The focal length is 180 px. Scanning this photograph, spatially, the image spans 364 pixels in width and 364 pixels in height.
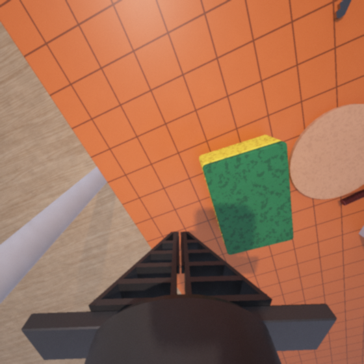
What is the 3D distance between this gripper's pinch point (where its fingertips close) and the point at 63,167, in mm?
1244

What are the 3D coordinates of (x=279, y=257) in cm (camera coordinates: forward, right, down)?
(25.0, 13.8, 10.8)

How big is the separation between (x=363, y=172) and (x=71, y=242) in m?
1.655

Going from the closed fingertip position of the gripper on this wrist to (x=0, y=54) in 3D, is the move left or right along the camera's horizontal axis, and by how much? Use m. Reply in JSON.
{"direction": "left", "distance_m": 0.887}

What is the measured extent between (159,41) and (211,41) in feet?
0.138

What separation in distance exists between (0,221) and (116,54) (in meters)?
1.736

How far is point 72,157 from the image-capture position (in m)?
1.084

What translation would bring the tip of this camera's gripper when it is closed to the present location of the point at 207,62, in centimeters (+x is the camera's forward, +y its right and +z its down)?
(2.6, 2.3, -14.0)

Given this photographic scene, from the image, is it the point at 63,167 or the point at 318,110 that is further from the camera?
the point at 63,167

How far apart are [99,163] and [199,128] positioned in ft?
0.363

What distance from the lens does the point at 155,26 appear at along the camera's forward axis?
140mm

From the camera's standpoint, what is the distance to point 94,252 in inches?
55.70

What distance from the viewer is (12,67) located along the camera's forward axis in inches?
34.76

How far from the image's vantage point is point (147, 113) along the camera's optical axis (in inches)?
6.56

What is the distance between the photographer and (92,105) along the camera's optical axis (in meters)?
0.163

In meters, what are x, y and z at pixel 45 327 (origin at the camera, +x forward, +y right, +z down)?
(0.065, -0.050, 0.054)

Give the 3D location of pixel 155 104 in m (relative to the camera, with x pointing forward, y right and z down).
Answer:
(0.163, -0.025, -0.072)

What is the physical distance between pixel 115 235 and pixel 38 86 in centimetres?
103.3

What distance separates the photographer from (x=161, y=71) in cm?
15.2

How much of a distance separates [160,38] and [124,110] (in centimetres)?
6.6

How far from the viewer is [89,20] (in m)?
0.137

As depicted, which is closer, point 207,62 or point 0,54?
point 207,62

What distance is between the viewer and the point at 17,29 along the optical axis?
0.139 meters
